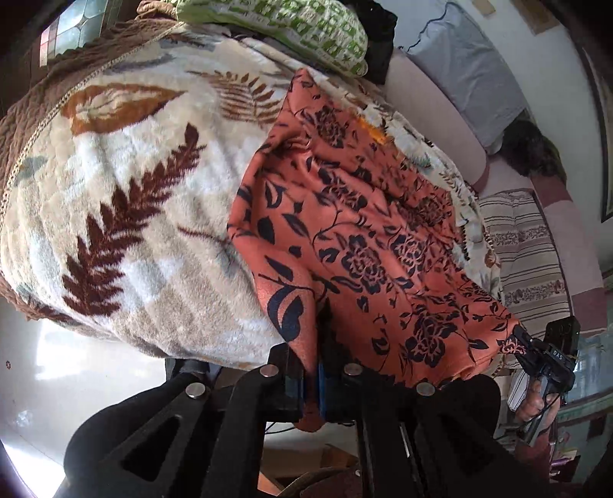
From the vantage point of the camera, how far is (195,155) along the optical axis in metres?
0.190

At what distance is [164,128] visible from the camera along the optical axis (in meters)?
0.178

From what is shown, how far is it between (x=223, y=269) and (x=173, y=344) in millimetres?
79

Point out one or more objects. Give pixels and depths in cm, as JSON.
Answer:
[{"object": "orange floral cloth", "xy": [364, 238], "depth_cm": 27.3}, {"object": "leaf-patterned blanket", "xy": [127, 184], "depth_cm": 14.7}]

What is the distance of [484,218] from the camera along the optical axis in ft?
2.601

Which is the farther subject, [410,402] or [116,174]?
[116,174]

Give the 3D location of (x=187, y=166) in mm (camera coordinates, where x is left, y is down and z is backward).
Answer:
(108, -89, -184)

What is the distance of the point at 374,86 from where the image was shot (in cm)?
53.7

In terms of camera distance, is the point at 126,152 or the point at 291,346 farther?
the point at 126,152

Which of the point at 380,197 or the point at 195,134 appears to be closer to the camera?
the point at 195,134

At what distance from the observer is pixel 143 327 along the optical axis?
0.476 feet

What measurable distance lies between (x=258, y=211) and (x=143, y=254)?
0.103m

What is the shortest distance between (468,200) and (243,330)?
960 millimetres

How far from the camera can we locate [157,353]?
17.0 centimetres

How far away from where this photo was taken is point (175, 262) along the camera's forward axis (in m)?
0.161

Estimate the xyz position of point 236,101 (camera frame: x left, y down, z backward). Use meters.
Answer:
(0.092, -0.214, -0.248)

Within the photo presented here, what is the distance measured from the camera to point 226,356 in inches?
7.72

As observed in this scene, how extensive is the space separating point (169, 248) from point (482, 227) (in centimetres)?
107.4
